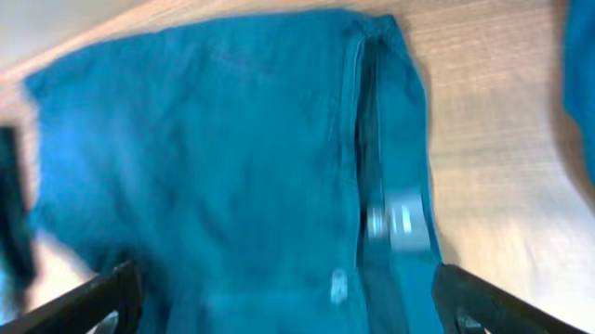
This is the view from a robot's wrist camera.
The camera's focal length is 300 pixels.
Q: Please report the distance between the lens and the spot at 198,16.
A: About 0.321 m.
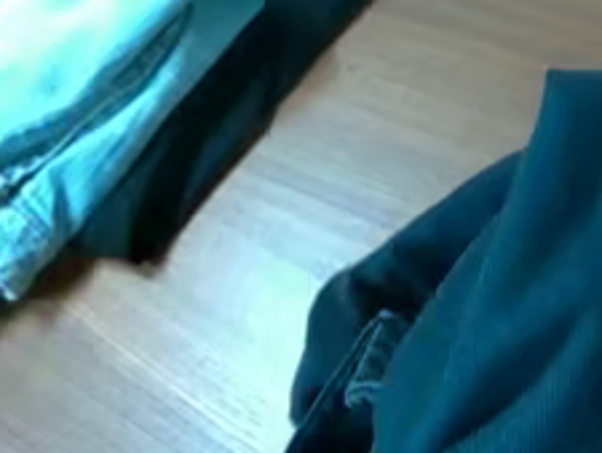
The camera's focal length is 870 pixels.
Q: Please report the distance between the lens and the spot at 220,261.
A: About 0.526 m.
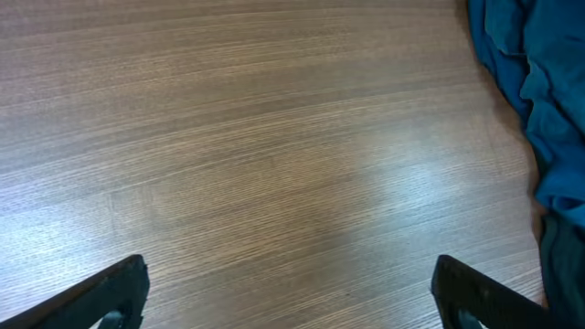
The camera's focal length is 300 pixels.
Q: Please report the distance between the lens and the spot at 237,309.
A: About 0.295 m.
